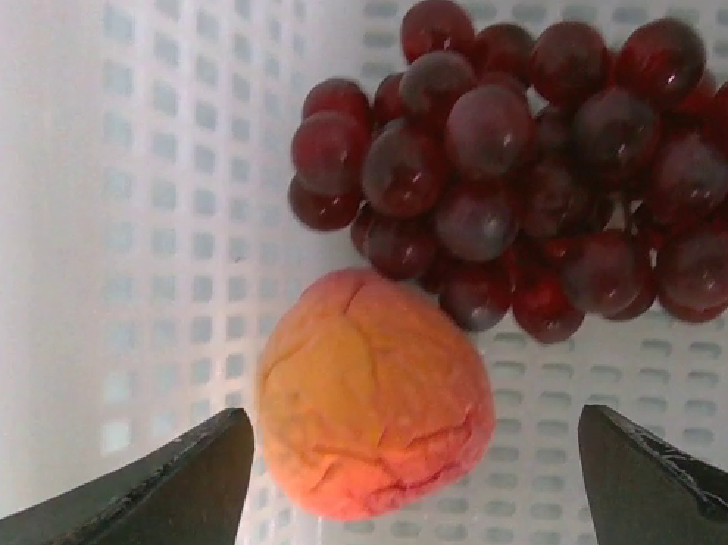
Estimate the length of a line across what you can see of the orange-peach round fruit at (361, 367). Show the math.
Physical span ~ 6.4 cm
Edge pixels: (334, 272), (401, 505)
Apparent span = sqrt((401 - 334)**2 + (505 - 272)**2) = 242 px
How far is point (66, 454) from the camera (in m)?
0.12
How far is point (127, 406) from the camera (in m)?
0.14
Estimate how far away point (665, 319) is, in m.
0.20
